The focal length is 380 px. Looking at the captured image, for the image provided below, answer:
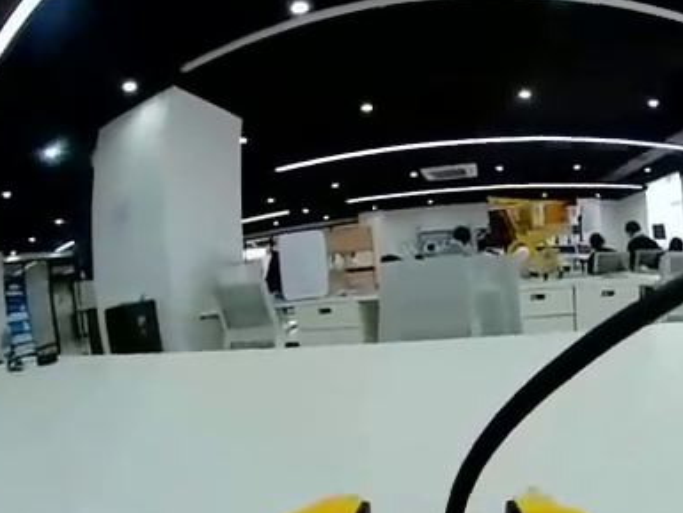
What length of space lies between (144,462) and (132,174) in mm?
2928

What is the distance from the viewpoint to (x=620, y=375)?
33.1 centimetres

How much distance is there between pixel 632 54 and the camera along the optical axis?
234.4 centimetres

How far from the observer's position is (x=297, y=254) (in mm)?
2260

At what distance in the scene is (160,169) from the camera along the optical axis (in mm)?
2556

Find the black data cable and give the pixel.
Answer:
[460,490]

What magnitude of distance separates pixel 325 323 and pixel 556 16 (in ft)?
9.664

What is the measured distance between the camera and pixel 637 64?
97.33 inches

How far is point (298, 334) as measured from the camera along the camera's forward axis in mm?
2183

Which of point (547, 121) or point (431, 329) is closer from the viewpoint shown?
point (431, 329)

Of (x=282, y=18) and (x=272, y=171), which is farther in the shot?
(x=272, y=171)

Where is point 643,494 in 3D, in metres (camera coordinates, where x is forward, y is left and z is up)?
(0.133, -0.172, -0.138)

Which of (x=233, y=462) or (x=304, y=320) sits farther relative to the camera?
(x=304, y=320)

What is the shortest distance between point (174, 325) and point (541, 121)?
4664 millimetres

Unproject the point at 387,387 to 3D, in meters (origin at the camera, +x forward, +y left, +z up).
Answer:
(0.442, -0.054, -0.162)

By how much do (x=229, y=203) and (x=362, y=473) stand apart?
328.4 cm

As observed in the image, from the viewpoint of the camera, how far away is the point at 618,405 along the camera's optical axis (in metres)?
0.258

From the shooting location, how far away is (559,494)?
0.163 metres

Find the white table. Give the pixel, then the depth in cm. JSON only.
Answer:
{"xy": [660, 437], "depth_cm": 18.2}
